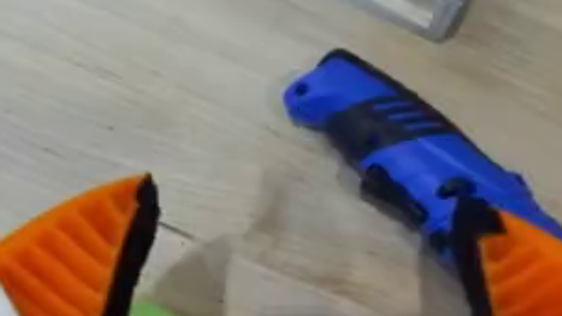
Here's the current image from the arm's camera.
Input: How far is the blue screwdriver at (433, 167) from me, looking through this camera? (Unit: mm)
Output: 301 millimetres.
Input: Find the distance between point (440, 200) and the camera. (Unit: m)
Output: 0.298 metres.
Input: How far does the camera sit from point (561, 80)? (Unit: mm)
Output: 360 millimetres.
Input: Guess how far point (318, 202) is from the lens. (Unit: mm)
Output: 332 millimetres.
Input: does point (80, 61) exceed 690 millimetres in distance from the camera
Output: Nope.
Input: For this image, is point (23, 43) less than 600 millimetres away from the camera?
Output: Yep.
